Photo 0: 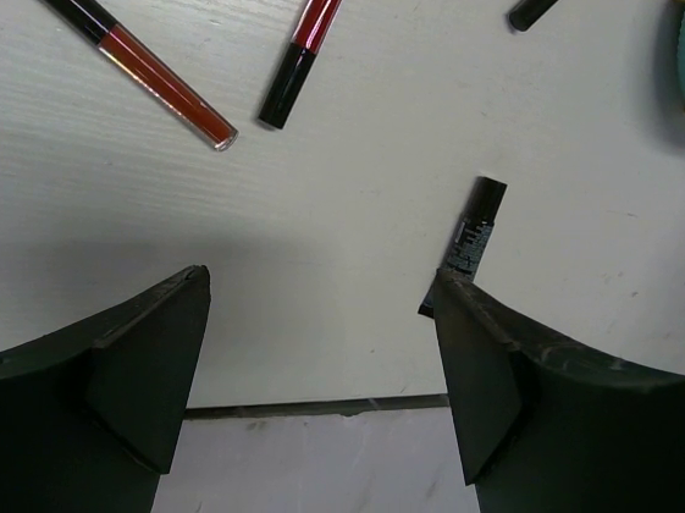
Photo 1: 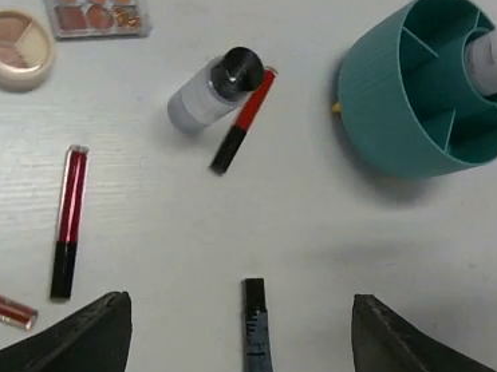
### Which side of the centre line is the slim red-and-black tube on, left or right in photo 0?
right

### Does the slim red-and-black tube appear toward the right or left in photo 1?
left

